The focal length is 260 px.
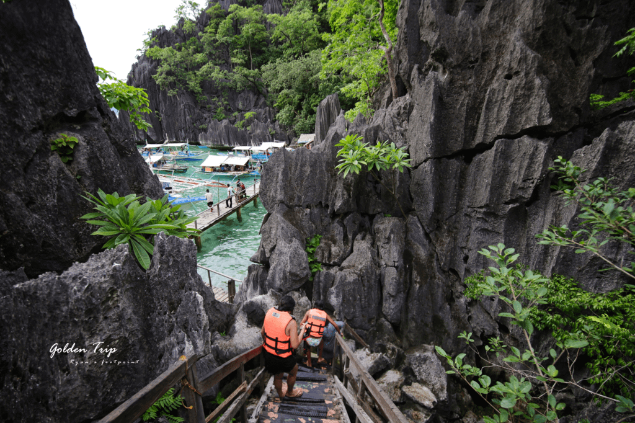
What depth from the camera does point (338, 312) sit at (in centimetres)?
743

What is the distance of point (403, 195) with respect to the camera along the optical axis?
763 centimetres

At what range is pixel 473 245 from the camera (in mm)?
6648

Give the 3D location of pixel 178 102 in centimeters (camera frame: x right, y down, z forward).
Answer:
(-2359, -1855, 4488)

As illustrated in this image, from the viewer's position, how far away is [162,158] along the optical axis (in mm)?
33406

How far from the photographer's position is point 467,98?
6363 millimetres

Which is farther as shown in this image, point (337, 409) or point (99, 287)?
point (337, 409)

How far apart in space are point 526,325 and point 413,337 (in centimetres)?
601

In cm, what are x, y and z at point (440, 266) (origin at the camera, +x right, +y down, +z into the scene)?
(344, 153, 740)

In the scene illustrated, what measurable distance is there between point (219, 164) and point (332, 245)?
21732 millimetres

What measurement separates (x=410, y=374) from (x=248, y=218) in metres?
17.5

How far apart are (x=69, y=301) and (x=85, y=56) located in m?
3.32

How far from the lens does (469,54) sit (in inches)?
249

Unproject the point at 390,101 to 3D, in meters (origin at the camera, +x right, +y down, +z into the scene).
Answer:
(2.69, -4.03, 9.70)

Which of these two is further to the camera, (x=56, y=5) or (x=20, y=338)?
(x=56, y=5)

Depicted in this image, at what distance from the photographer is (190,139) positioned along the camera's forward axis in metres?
47.0

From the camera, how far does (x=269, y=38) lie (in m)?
39.4

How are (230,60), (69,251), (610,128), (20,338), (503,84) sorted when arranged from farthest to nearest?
(230,60) > (503,84) > (610,128) > (69,251) > (20,338)

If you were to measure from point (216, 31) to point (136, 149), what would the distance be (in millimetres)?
48499

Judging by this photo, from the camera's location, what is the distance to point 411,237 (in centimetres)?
759

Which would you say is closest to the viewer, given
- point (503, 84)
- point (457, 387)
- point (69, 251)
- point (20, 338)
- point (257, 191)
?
point (20, 338)

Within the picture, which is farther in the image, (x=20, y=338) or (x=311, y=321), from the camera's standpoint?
(x=311, y=321)

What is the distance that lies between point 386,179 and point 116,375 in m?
7.00
